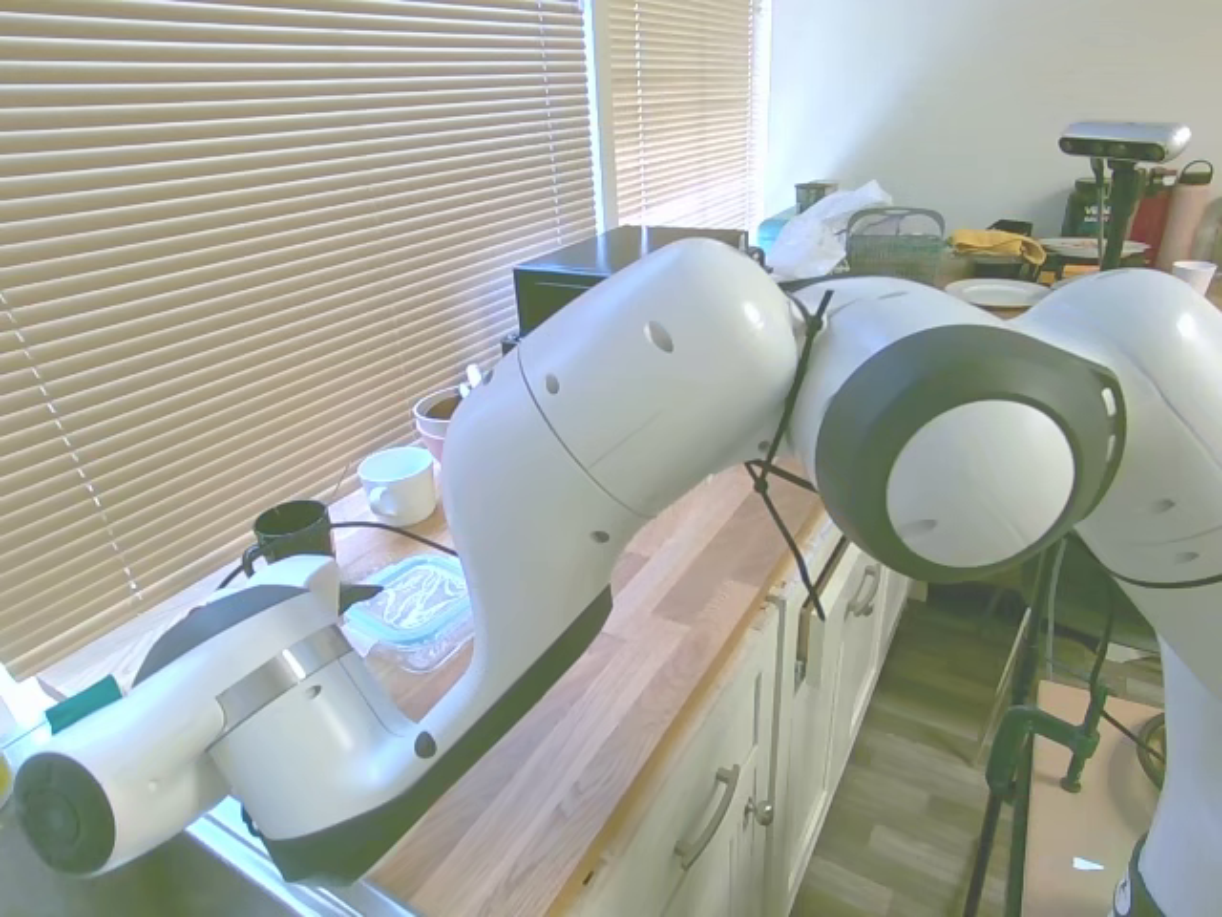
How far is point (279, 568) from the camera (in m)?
0.579
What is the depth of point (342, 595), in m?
0.666
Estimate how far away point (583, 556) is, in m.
0.342
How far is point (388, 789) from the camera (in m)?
0.407
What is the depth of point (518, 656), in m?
0.362
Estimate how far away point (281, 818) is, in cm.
41.3
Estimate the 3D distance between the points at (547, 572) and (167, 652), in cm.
24.7
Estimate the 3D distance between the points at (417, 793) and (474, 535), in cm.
16.1
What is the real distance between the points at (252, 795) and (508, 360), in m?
0.290
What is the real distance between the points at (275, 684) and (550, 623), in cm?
17.4
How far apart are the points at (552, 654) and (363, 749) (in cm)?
14.3
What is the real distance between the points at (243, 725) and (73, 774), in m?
0.081
